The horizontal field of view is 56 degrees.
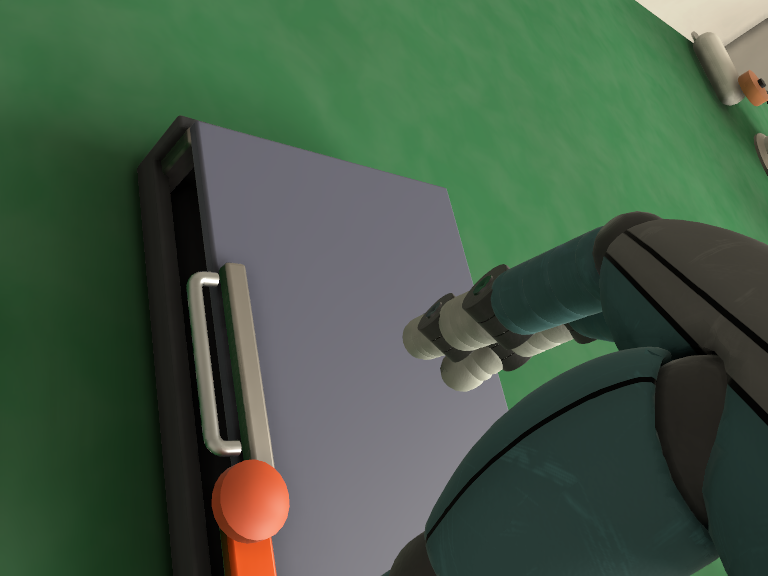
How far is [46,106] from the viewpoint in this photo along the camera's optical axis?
1.154 feet

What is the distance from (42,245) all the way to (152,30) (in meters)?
0.167

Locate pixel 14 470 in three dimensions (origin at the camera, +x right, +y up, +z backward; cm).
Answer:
(-14.2, -7.0, -27.4)

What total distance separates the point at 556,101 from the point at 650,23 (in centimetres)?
51.1

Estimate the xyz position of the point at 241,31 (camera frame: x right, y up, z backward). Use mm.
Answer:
(-94, 170, -474)

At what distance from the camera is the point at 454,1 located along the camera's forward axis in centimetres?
70.8

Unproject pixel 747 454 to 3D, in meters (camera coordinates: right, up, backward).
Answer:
(0.033, -0.015, -0.064)

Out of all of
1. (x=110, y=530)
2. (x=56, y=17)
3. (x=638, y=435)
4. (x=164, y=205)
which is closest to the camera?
(x=638, y=435)

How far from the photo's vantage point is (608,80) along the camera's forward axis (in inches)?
35.71

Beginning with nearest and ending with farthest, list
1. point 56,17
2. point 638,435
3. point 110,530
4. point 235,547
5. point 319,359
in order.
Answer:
point 638,435 → point 235,547 → point 110,530 → point 319,359 → point 56,17

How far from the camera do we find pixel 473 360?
0.598ft

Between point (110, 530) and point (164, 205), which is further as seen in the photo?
point (164, 205)

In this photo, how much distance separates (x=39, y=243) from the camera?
319 mm

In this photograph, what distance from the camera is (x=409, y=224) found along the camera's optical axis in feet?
1.331

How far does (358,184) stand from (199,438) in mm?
158

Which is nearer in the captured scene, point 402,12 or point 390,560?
point 390,560

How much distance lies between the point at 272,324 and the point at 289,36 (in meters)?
0.274

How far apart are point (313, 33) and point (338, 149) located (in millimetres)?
103

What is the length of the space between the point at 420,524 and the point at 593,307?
0.714 feet

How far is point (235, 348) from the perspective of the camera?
0.946 feet

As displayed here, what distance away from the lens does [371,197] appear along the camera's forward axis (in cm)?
39.4

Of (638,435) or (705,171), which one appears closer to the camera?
(638,435)

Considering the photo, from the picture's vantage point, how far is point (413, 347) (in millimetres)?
180
